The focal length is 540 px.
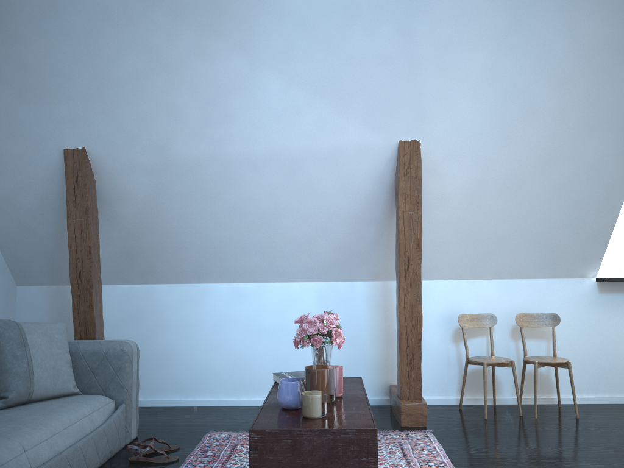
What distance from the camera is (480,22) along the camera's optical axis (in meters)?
3.08

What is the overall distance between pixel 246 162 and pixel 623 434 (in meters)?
2.92

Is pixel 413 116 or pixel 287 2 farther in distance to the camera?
pixel 413 116

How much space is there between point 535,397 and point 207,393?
241cm

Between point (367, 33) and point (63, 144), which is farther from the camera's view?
point (63, 144)

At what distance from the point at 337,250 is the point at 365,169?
72 cm

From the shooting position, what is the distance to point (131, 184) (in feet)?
12.3

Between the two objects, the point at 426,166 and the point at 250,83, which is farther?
the point at 426,166

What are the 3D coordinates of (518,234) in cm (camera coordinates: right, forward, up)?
(151, 395, -1)

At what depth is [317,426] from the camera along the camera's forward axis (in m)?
1.82

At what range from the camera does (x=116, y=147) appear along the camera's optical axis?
141 inches

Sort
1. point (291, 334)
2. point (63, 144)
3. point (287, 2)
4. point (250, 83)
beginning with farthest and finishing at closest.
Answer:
point (291, 334) > point (63, 144) > point (250, 83) > point (287, 2)

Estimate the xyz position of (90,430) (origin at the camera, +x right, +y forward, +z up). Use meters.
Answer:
(-1.15, 2.80, -1.02)

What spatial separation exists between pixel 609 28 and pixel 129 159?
3052mm

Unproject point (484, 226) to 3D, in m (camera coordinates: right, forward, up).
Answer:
(1.25, 3.91, 0.06)

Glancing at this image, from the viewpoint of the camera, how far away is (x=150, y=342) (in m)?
4.26

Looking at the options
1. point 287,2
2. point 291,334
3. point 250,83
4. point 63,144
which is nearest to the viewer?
point 287,2

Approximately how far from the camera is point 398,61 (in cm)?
322

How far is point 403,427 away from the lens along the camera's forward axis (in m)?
3.54

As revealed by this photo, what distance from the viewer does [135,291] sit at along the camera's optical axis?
14.1ft

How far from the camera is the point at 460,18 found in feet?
10.1

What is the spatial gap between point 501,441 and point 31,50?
364 centimetres

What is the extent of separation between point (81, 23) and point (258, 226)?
171 centimetres
